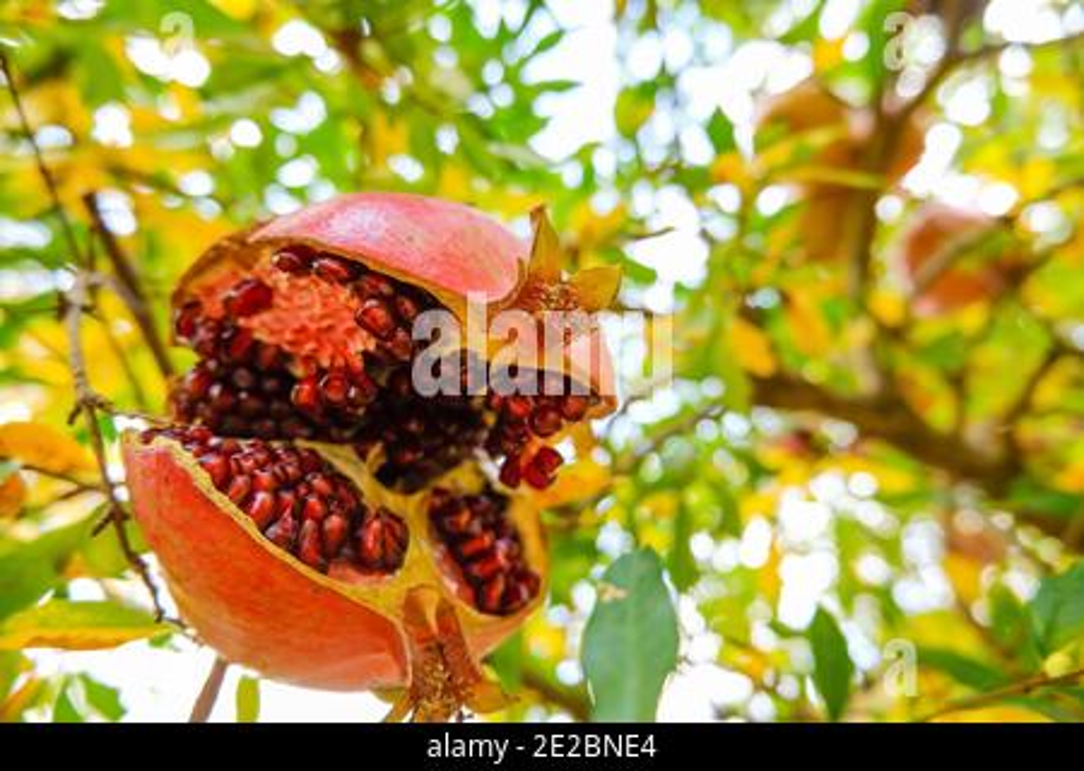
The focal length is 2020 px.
need width of the pomegranate at (364,444)
A: 51 millimeters
B: 29 millimeters
C: 90 millimeters
Answer: C
Exceeds 30 millimeters in width: the green leaf at (629,639)?
A: No
B: Yes
Answer: A
How far away from the viewer does the pomegranate at (364,444) sit?
A: 2418 millimeters
B: 522 millimeters
C: 1123 millimeters
Answer: B
At what distance from the camera does the thin twig at (95,432) appear?
A: 454 millimeters
B: 300 millimeters
C: 198 millimeters
Answer: A
